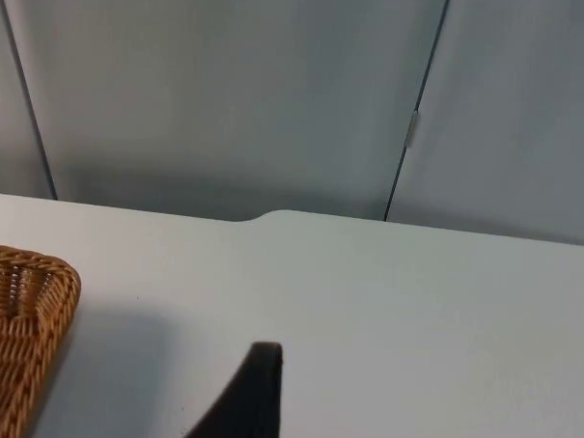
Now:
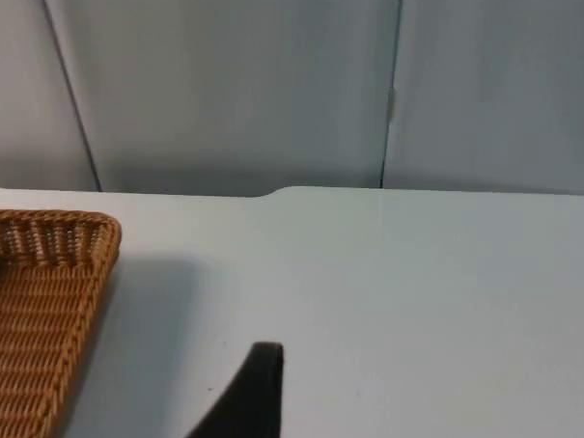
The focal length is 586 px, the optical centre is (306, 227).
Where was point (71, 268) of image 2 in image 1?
[10, 320]
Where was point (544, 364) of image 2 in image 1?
out of view
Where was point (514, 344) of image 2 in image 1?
out of view
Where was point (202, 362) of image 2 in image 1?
out of view
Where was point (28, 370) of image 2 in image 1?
out of view
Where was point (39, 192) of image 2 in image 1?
out of view
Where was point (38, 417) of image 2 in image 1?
out of view
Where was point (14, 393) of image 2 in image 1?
out of view
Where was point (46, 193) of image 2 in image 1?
out of view
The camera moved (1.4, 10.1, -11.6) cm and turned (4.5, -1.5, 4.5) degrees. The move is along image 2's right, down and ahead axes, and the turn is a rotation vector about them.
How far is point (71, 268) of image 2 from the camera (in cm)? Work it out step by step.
Same point in image 1: (10, 320)
Lens distortion: small
Corrected for the turn = (10, 320) rotated by (-4.5, 1.5, -4.5) degrees = (34, 389)
Parallax in y = 389 - 268 = 121 px
Pixels from centre = 389 - 227 = 162 px
Depth = (focal length * move down - pixels from centre * move ahead) / parallax = (586 * 10.1 - 162 * (-11.6)) / 121 = (5918.6 - (-1879.2)) / 121 = 7797.8 / 121 = 64.4 cm
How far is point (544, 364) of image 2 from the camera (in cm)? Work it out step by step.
Same point in image 1: out of view, so can't triangulate
Estimated depth ~ 56.7 cm
